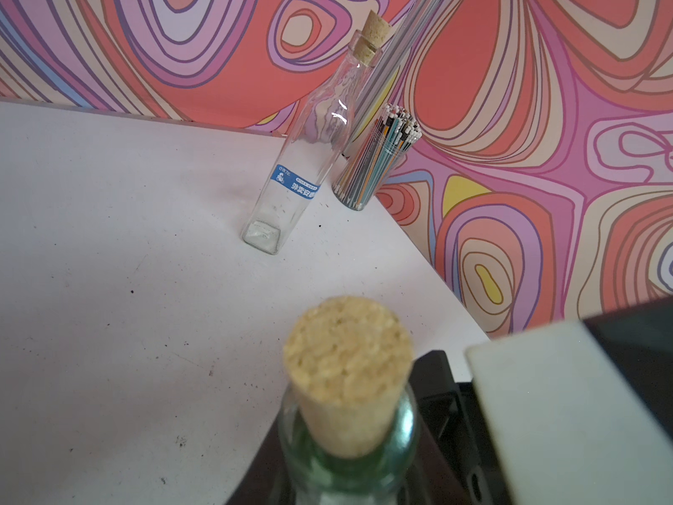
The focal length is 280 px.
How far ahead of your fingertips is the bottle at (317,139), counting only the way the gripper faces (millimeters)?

Approx. 240 millimeters.

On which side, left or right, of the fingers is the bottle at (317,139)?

Left.

